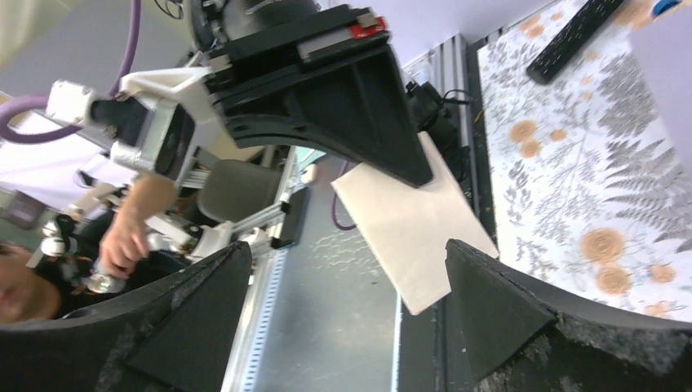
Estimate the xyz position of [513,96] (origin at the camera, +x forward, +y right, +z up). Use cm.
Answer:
(58.0, 27.2, 17.1)

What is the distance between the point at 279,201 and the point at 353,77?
824mm

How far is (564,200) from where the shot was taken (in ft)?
1.438

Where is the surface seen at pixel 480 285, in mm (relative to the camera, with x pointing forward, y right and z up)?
(107, 40, -26)

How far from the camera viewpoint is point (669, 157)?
1.248ft

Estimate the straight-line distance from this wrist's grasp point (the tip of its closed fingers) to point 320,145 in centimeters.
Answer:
8.3

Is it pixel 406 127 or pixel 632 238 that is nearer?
pixel 406 127

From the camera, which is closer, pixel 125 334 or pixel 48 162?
pixel 125 334

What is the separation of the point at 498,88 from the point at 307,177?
0.489 m

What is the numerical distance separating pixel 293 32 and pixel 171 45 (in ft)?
6.591

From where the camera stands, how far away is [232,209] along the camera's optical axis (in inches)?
65.27

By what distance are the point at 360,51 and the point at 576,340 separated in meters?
0.166

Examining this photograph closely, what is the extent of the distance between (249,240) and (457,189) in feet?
2.761

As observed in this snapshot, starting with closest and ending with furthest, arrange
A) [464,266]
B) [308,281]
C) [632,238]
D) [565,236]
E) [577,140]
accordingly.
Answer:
1. [464,266]
2. [632,238]
3. [565,236]
4. [577,140]
5. [308,281]

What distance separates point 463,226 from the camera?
0.211 m

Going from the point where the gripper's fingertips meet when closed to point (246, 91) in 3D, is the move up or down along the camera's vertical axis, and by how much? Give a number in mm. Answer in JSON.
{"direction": "up", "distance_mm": 73}

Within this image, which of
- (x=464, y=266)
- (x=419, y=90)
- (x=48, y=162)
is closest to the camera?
(x=464, y=266)

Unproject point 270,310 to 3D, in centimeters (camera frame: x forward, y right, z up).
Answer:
(76.6, -17.1, -24.0)

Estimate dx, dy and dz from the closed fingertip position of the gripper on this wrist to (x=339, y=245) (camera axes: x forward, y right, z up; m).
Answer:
(0.559, -0.018, -0.072)

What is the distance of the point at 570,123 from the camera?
0.485 metres

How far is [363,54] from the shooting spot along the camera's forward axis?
0.189 metres

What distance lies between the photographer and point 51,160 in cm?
236.9

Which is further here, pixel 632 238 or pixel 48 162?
pixel 48 162

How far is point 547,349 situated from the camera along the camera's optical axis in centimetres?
7.1

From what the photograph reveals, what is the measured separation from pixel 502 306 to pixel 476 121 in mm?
578

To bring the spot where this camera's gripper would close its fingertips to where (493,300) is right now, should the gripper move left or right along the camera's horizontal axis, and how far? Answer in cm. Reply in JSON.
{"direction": "right", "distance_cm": 4.1}

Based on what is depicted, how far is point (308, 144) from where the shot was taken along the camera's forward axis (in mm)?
215
